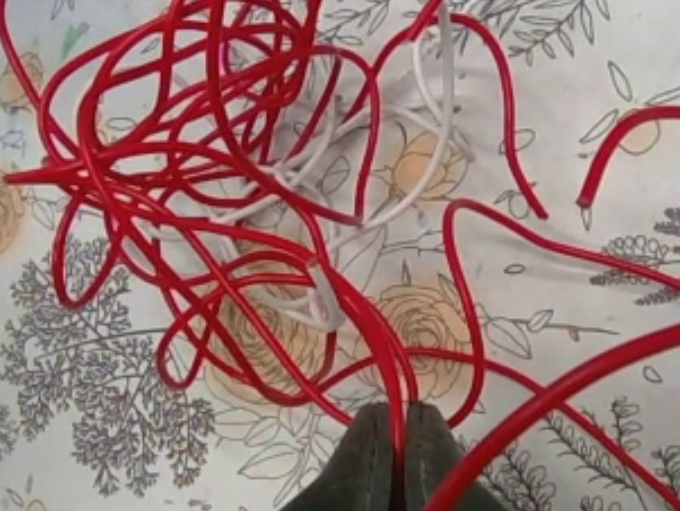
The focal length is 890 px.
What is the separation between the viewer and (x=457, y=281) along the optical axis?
18.8 cm

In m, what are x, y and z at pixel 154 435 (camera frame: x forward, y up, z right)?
(0.230, -0.046, -0.047)

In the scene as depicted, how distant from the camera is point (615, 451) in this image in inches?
6.63

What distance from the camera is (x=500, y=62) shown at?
191mm

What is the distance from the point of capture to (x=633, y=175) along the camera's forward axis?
6.89 inches

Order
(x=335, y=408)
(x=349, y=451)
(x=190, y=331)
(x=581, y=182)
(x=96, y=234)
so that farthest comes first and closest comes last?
(x=96, y=234) > (x=190, y=331) > (x=335, y=408) > (x=581, y=182) > (x=349, y=451)

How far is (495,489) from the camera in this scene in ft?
0.59

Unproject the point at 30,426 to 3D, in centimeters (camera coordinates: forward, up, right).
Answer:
(25.4, -4.8, -8.7)

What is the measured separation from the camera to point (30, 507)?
9.82 inches

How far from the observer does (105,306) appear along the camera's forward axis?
245 millimetres

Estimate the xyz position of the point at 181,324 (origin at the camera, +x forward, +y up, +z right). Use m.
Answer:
(0.227, -0.018, -0.040)

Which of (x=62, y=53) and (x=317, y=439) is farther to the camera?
(x=62, y=53)

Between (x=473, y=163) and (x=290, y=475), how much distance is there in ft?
0.27

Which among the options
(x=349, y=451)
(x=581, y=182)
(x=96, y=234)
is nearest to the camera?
(x=349, y=451)

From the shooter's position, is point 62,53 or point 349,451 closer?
point 349,451

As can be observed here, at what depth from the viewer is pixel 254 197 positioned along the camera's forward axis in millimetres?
217

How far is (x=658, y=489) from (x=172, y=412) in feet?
0.40

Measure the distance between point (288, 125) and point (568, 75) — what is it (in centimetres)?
6.7

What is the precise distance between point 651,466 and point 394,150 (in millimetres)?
89

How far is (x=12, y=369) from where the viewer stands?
0.854 ft

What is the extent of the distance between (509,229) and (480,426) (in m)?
0.04

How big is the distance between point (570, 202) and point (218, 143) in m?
0.10

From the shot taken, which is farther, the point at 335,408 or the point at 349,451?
the point at 335,408
